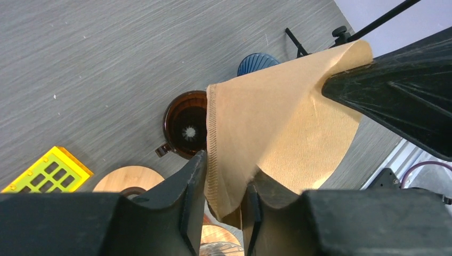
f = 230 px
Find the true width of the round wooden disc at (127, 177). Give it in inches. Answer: 1.2 in
